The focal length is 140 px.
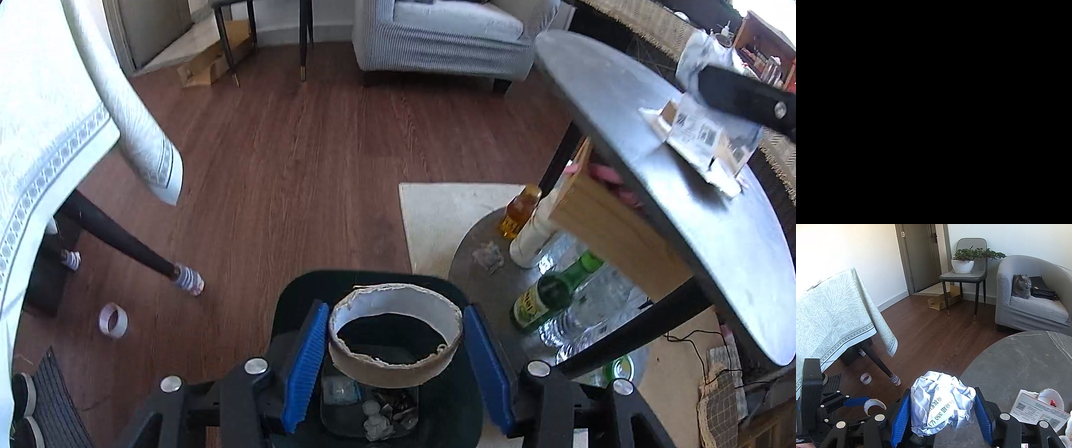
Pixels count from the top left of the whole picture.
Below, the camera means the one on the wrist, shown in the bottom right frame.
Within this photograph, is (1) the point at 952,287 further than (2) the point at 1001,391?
Yes

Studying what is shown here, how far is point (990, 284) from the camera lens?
4.750 feet

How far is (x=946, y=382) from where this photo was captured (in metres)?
0.101

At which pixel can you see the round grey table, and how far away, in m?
[1043, 364], 0.190 m

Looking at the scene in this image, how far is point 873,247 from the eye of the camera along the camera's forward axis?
5.015 ft

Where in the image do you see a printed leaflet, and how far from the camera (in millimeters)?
[1039, 414], 104 millimeters

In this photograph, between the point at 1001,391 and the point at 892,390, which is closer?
the point at 1001,391

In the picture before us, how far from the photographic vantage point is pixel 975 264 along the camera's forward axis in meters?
1.313

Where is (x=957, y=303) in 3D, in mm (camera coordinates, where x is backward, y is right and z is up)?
(-1718, 294, 420)

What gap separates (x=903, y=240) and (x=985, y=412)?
243.0 centimetres

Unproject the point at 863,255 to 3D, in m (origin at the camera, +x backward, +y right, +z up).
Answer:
(-1.473, -0.959, 1.135)

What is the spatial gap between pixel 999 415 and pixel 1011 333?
1202 millimetres

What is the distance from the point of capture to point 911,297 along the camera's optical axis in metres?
2.216

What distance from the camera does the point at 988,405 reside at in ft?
0.263

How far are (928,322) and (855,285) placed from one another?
1025 mm

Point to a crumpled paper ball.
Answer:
[942,405]

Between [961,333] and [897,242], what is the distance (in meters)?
1.813

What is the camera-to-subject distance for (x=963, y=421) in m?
0.081

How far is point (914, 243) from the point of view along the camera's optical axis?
1.979m

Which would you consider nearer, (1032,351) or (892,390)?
(1032,351)
